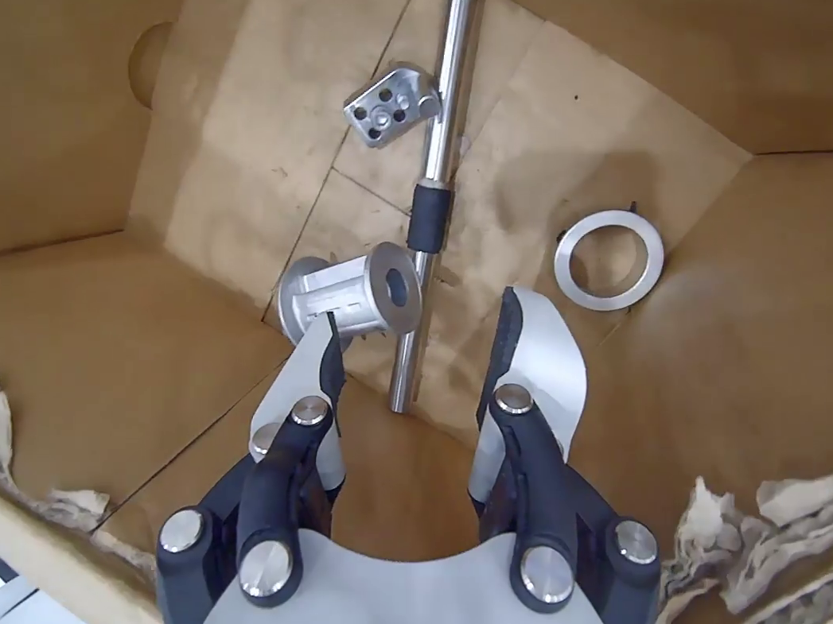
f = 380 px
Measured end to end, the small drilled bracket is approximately 4.5 centimeters.
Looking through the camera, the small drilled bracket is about 17.9 centimeters away.
